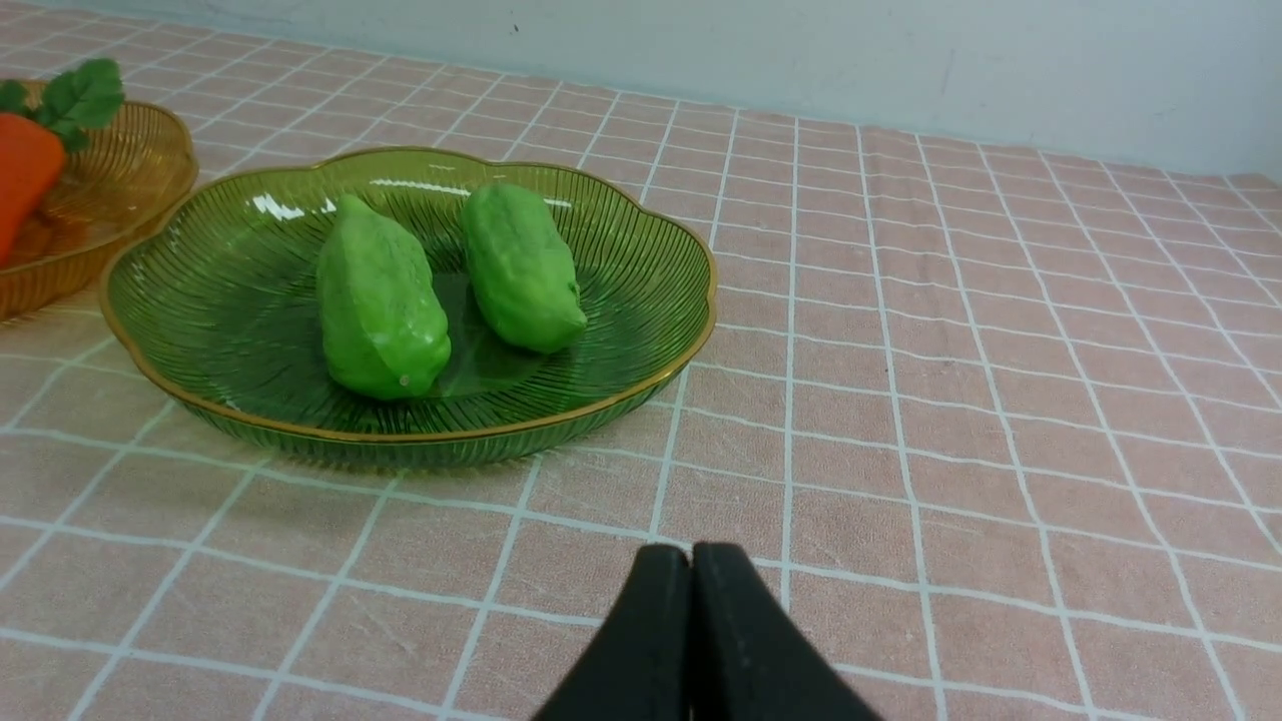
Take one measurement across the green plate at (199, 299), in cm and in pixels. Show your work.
Actual span ≈ 23.5 cm
Opposite edges: (102, 308), (715, 308)
Span in the image = 715 - 102 = 613 px
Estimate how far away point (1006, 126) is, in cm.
72.2
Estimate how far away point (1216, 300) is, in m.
0.540
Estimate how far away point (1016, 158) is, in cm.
70.2
